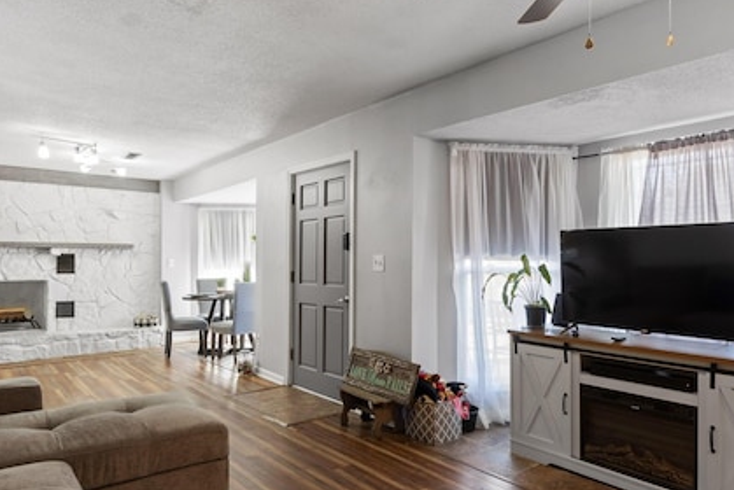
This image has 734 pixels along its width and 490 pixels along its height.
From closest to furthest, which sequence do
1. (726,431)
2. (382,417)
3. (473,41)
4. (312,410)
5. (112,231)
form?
1. (726,431)
2. (473,41)
3. (382,417)
4. (312,410)
5. (112,231)

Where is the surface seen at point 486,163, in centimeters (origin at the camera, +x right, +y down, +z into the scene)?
(93, -63, 410)

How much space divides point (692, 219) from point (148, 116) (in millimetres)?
4343

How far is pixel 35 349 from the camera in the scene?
649 cm

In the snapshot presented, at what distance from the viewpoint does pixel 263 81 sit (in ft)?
12.1

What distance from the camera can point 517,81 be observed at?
3.21 metres

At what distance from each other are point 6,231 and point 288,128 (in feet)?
14.6

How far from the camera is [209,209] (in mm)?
8670

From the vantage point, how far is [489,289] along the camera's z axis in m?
4.11

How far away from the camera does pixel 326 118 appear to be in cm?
464

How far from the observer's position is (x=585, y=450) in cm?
304

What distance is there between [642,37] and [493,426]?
9.11ft

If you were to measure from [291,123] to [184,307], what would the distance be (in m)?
4.56

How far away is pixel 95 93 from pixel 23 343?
164 inches

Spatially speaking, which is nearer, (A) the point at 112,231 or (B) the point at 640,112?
(B) the point at 640,112

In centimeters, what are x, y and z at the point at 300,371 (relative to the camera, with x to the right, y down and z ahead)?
(-66, 126, 504)

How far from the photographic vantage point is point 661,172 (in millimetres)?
3732

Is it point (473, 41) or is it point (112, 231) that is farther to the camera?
point (112, 231)

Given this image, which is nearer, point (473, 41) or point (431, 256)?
point (473, 41)

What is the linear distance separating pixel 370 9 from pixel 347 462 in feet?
8.58

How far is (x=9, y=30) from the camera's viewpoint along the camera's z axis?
2837mm

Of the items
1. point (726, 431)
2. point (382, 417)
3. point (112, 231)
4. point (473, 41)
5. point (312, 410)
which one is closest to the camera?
point (726, 431)

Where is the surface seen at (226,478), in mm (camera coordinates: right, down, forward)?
(-685, 1145, 2473)
